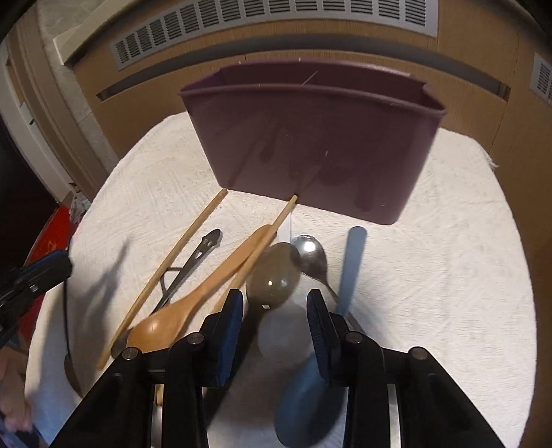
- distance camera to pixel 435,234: 16 centimeters
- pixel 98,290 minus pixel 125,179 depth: -10 centimeters
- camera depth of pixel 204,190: 22 centimeters
